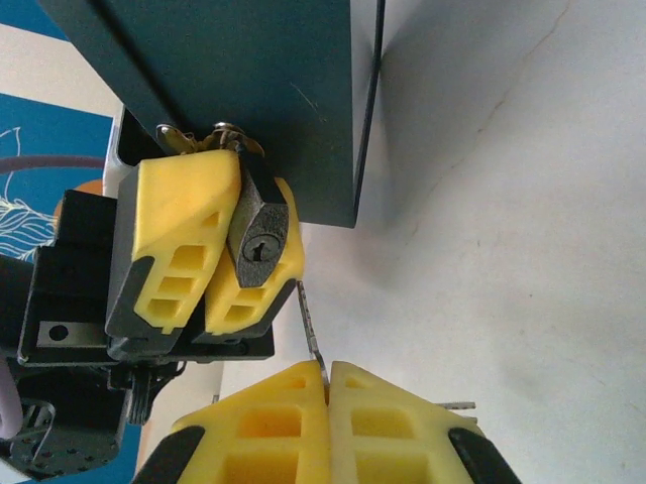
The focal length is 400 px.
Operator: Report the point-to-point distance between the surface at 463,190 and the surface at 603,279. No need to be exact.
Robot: 66 mm
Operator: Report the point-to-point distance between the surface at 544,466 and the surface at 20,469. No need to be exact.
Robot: 286 mm
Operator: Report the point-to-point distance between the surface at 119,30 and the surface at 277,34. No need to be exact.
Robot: 38 mm
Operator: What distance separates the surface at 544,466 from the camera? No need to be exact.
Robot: 105 mm
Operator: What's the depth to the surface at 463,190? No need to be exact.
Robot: 156 mm
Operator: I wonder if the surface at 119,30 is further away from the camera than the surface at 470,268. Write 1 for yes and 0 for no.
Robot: 0
